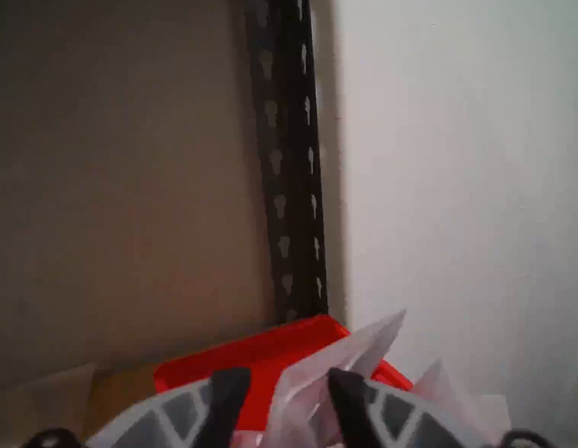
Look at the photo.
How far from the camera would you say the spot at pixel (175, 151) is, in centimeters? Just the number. 29.7
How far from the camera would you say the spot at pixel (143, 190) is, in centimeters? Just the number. 29.3
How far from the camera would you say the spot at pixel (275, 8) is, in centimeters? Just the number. 28.4
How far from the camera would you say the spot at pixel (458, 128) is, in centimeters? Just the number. 41.3
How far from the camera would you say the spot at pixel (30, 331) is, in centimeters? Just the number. 27.8
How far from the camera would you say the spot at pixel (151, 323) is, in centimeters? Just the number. 31.8
